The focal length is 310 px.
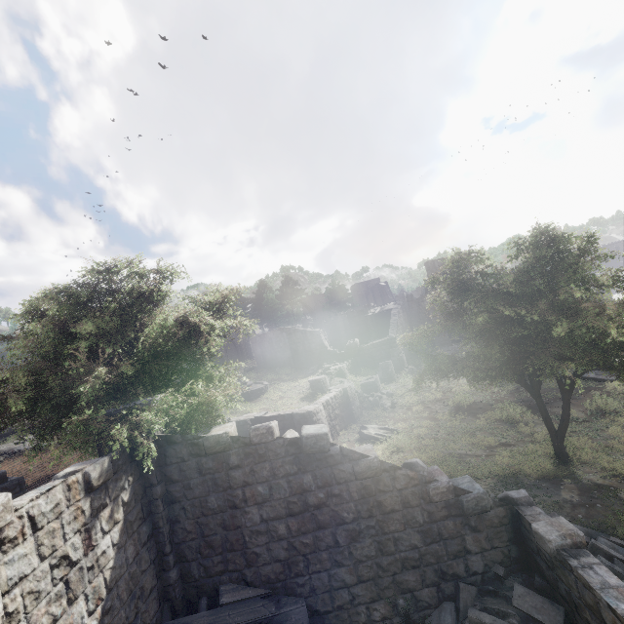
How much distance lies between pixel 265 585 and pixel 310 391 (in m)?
22.7

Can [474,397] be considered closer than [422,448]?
No

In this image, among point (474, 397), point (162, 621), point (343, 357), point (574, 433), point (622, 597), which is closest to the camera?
point (622, 597)

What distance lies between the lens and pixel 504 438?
52.4 feet

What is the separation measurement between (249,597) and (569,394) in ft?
45.3

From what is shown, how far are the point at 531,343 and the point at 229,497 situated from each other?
11231mm

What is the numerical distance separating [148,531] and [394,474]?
6075mm

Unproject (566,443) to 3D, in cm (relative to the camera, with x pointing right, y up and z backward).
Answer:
(1096, -564, -1341)

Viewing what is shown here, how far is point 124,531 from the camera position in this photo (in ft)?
21.9

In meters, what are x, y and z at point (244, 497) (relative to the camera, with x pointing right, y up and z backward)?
(-1.71, -4.67, -7.85)

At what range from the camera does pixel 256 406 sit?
2762 cm

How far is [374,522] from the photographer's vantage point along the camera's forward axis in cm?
777

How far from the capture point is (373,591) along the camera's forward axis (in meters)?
7.63

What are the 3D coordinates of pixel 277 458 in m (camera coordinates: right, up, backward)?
(-0.88, -3.72, -7.92)

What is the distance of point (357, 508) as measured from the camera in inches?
307

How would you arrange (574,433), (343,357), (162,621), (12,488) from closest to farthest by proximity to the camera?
(162,621) < (12,488) < (574,433) < (343,357)

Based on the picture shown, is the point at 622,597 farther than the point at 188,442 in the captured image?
No

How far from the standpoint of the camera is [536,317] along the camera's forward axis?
1048 cm

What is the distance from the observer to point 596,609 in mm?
5703

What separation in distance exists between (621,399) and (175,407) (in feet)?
72.9

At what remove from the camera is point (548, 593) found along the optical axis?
7.05m

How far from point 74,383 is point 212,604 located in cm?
663

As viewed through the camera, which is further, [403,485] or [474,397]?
[474,397]
